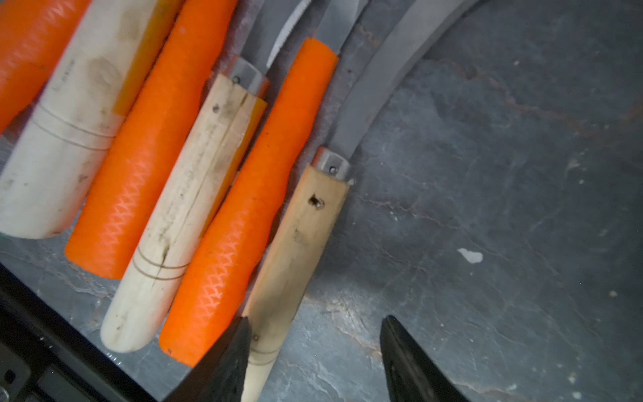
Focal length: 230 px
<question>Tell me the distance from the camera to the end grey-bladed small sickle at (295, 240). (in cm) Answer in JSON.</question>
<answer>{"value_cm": 9.0}</answer>
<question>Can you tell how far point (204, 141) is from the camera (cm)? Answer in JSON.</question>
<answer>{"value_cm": 8.7}</answer>
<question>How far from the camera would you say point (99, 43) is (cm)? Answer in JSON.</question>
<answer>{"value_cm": 8.1}</answer>
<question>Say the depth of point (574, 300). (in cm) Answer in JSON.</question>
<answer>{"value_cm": 10.4}</answer>
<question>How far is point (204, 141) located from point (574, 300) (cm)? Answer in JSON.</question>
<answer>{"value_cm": 17.6}</answer>
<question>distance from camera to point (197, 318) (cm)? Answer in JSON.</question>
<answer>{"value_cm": 10.1}</answer>
